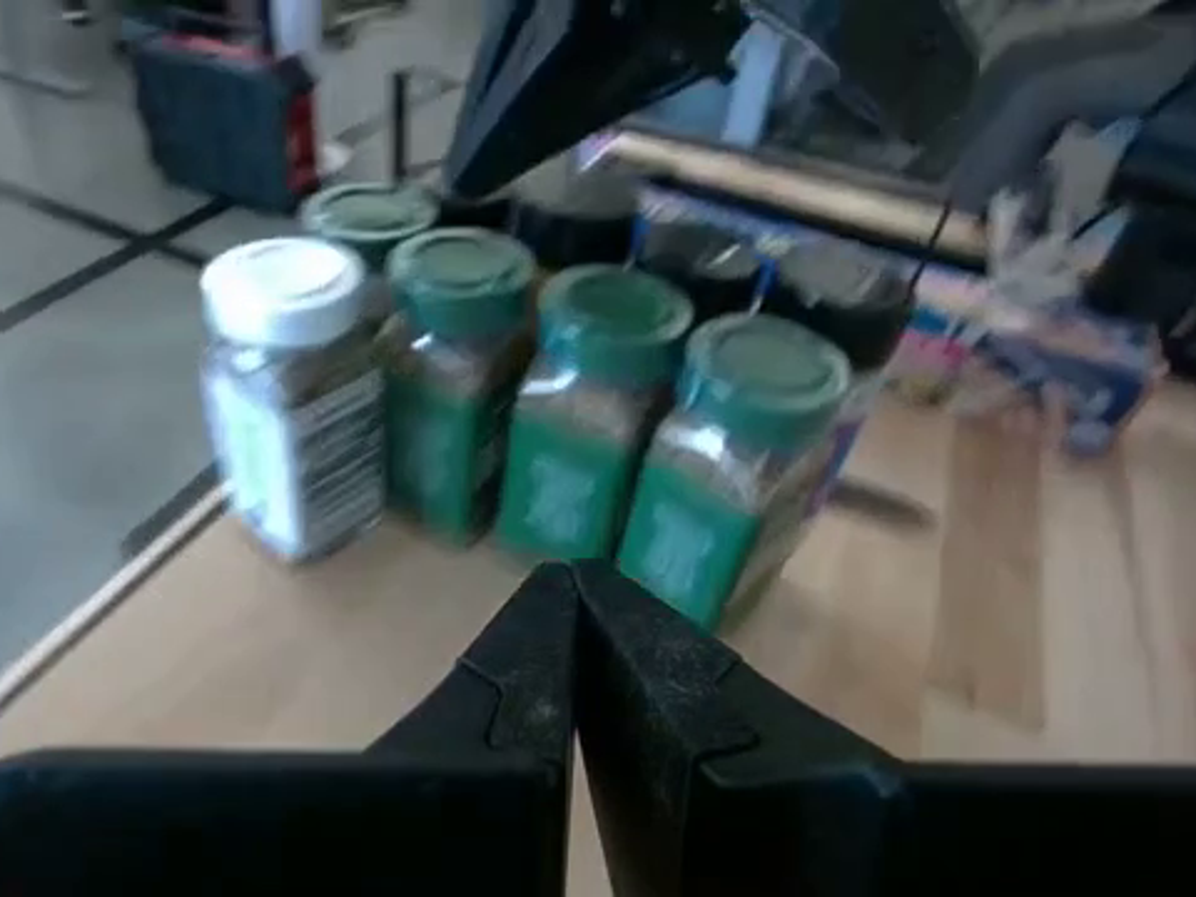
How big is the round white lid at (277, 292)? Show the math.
True span ≈ 4.5 cm
Opposite edges: (203, 292), (362, 292)
Span in the image = 362 − 203 = 159 px
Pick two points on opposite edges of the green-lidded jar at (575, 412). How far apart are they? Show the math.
True span ≈ 4.1 cm
Opposite edges: (519, 399), (650, 431)
Span in the image = √((650 − 519)² + (431 − 399)²) = 135 px
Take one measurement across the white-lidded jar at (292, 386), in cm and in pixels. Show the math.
True span ≈ 10.8 cm
Opposite edges: (269, 239), (320, 554)
Span in the image = √((320 − 269)² + (554 − 239)²) = 319 px
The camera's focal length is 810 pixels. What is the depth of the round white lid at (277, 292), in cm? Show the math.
Depth = focal length × true span ÷ span in the image = 810 × 4.5 ÷ 159 = 22.9 cm
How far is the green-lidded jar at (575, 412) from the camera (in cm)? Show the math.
Depth = focal length × true span ÷ span in the image = 810 × 4.1 ÷ 135 = 24.6 cm
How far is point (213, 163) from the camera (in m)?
2.31
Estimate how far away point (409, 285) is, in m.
0.24
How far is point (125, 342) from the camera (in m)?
1.82
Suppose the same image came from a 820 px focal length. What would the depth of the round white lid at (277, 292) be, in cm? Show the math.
Depth = focal length × true span ÷ span in the image = 820 × 4.5 ÷ 159 = 23.2 cm
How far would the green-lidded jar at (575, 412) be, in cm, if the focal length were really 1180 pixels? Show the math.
Depth = focal length × true span ÷ span in the image = 1180 × 4.1 ÷ 135 = 35.8 cm
